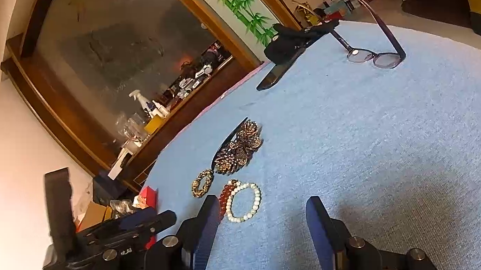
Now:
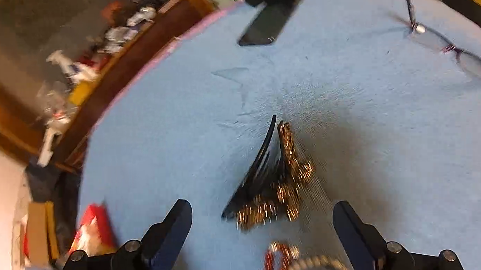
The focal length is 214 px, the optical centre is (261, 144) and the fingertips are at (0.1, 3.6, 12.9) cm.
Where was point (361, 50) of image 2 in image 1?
[315, 78]
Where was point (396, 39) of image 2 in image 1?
[337, 65]
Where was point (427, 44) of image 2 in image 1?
[357, 60]
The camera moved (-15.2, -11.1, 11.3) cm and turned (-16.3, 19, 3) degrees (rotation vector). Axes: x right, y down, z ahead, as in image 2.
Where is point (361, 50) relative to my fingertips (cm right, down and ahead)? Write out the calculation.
In image 1: (315, 78)
Lens distortion: too large to triangulate
Depth by eye ≈ 21.8 cm
Right of the camera ≈ 11.9 cm
Down from the camera ≈ -11.3 cm
From the fingertips = (right, down, depth) − fingertips = (11.9, -11.3, 21.8) − (0.1, 3.6, 12.9) = (11.8, -14.9, 8.9) cm
Between the fingers? no
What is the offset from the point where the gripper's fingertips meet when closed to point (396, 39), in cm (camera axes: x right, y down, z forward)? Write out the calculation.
In image 1: (337, 65)
Lens distortion: too large to triangulate
Depth by eye ≈ 20.1 cm
Right of the camera ≈ 16.6 cm
Down from the camera ≈ -13.0 cm
From the fingertips = (right, down, depth) − fingertips = (16.6, -13.0, 20.1) − (0.1, 3.6, 12.9) = (16.5, -16.6, 7.2) cm
Between the fingers? no
